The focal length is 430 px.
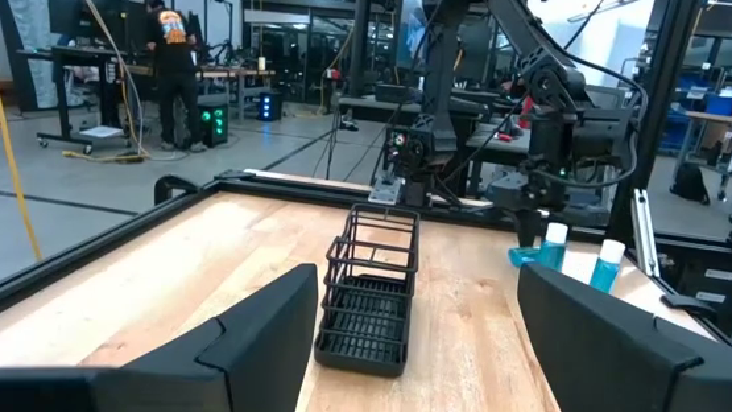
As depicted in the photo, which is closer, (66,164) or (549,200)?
(549,200)

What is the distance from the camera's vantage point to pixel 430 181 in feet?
2.477

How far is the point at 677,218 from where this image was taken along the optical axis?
3605mm

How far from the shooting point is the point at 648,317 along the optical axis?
0.072m

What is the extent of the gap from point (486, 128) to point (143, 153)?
3.514 meters

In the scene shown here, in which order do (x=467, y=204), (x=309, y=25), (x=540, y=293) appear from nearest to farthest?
(x=540, y=293), (x=467, y=204), (x=309, y=25)

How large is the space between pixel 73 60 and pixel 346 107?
368.8cm

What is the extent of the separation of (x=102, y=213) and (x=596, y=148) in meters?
2.872

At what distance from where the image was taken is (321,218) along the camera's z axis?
2.284 ft

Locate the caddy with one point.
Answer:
(371, 289)

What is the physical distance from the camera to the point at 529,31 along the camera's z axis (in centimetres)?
57.9

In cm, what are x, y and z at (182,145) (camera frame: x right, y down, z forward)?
(-184.3, -60.4, 430.8)

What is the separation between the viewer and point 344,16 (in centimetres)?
519.0

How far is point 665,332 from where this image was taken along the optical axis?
2.64 inches

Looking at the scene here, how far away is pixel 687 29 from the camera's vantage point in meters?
0.604

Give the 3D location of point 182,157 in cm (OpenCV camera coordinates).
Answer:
(-167.9, -44.2, 392.5)

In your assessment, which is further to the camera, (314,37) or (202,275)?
(314,37)

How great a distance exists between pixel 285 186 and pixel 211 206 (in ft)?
0.497
